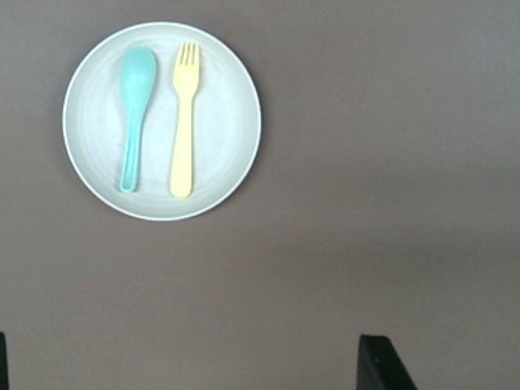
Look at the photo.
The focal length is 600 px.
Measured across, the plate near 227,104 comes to 20.0cm.
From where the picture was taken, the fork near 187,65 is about 60.6cm away.
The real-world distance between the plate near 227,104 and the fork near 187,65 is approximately 5.7cm.
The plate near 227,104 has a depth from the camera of 61.9cm.
